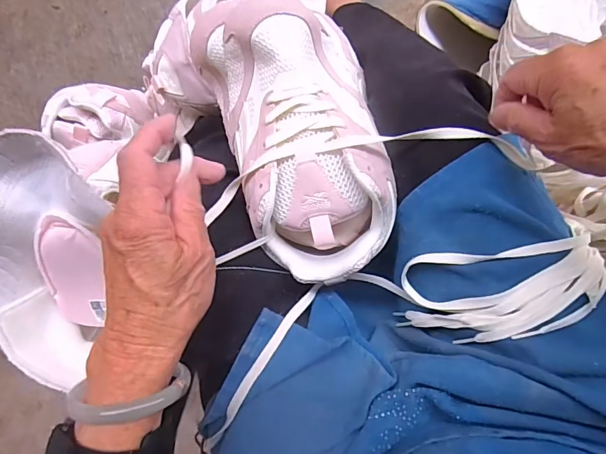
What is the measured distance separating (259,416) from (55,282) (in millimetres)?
214

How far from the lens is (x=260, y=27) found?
1.078 ft

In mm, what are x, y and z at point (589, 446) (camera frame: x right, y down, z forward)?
(196, 150, 293)

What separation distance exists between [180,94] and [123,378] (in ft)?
1.25

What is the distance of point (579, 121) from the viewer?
236 millimetres

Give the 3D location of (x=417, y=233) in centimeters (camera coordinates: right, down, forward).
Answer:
(9.3, 0.5, 34.7)

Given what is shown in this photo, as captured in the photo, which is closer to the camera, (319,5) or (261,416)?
(261,416)

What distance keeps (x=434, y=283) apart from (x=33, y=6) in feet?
2.92

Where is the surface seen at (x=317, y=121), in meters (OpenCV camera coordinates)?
(0.011, -0.082, 0.329)

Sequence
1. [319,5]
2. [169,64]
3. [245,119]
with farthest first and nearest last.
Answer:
[319,5]
[169,64]
[245,119]

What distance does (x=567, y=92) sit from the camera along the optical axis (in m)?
0.24

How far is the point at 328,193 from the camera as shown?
0.33 metres

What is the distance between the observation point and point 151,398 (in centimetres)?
23.7

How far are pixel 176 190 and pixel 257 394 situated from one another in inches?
6.97

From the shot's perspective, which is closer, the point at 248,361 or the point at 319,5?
the point at 248,361

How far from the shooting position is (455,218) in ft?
1.09

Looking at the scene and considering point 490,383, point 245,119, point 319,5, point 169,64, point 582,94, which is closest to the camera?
point 582,94

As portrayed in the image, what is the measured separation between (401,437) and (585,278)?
0.608ft

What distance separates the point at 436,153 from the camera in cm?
33.5

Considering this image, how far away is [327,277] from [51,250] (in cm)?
23.3

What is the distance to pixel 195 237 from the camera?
252 mm

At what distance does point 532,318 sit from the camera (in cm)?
31.8
